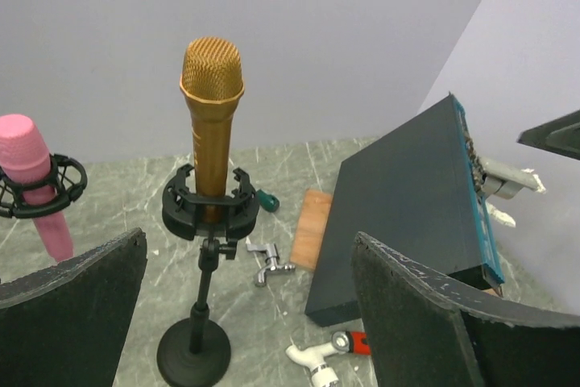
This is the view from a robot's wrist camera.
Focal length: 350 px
Sorting the gold microphone at [212, 84] and the pink microphone at [22, 152] by pixel row counted from the top, smallest first, which ends up first in the list: the gold microphone at [212, 84] or the pink microphone at [22, 152]?
(a) the gold microphone
(b) the pink microphone
a

A pointer held at the gold microphone at [212, 84] should indicate the pink microphone at [22, 152]. Which way in the image does it aim horizontally, right or left?
(a) left
(b) right
a

To carry the pink microphone at [22, 152] over to the gold microphone at [212, 84], should the arm head toward the right side of the frame?
(a) no
(b) yes
b

